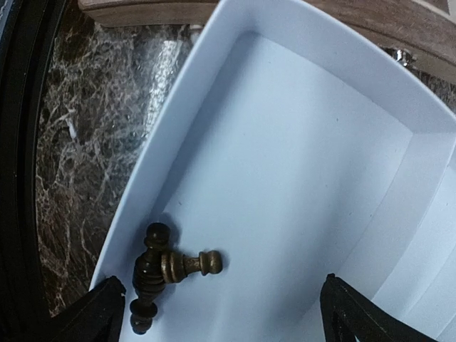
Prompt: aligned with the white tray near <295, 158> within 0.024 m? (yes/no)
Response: No

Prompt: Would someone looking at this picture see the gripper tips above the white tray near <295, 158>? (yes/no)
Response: No

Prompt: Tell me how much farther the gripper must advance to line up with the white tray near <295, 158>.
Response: 1.3 in

